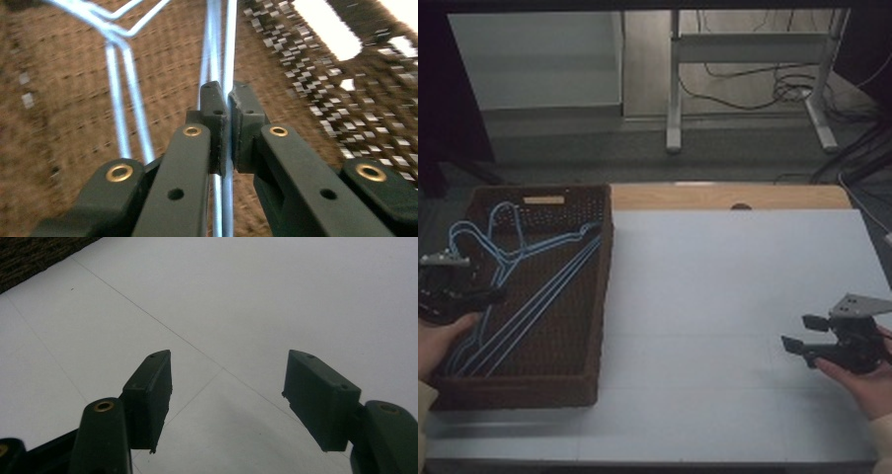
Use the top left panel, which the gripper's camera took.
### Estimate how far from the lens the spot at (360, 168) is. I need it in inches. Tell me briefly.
The spot at (360, 168) lies at roughly 2.5 in from the camera.

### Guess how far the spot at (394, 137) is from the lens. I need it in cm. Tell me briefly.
The spot at (394, 137) is at a depth of 17.3 cm.

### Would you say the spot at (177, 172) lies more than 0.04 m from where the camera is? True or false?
True

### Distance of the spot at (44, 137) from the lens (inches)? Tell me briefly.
The distance between the lens and the spot at (44, 137) is 6.8 in.

